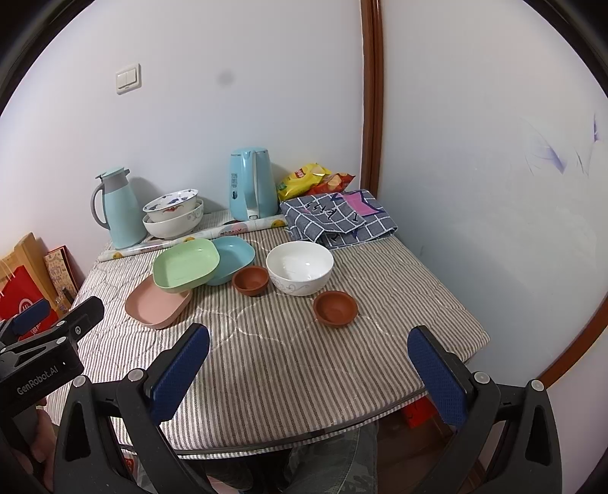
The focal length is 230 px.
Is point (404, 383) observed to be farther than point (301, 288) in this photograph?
No

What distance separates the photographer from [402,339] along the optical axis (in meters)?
0.35

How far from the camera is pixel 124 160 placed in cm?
53.6

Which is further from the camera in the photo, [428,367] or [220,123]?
[220,123]

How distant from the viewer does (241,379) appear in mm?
294

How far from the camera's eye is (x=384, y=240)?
1.953ft

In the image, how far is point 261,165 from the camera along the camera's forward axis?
0.59 meters

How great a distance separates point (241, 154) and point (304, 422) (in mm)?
573

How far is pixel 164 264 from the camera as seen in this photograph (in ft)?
1.44

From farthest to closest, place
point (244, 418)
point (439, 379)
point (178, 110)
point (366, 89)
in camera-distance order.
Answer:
point (366, 89) > point (178, 110) > point (244, 418) > point (439, 379)

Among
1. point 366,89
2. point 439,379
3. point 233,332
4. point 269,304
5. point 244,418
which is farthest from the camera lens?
point 366,89

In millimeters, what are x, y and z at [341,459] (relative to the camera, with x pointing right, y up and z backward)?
(50, -312, -263)

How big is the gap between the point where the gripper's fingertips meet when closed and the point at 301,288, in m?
0.26

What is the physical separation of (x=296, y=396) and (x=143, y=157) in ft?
2.56

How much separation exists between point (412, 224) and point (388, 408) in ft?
1.89

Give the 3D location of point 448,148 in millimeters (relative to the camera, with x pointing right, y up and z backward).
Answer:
(353, 280, -470)

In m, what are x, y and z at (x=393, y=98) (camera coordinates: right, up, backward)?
(0.276, 0.522, -0.596)

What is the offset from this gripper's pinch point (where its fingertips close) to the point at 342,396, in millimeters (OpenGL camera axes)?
(45, -151, -150)

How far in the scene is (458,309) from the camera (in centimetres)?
39.7

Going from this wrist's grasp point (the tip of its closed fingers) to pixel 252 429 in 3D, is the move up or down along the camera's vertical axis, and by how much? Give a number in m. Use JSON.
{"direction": "down", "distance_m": 0.182}

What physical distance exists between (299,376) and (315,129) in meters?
0.73

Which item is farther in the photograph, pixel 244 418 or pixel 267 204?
pixel 267 204

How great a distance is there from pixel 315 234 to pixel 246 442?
42.3cm

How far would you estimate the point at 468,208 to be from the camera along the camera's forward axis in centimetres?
46.4

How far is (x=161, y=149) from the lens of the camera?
22.63 inches

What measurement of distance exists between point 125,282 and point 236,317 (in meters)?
0.34

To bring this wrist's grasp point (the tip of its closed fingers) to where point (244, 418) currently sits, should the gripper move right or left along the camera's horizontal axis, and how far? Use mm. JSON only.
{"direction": "left", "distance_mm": 86}
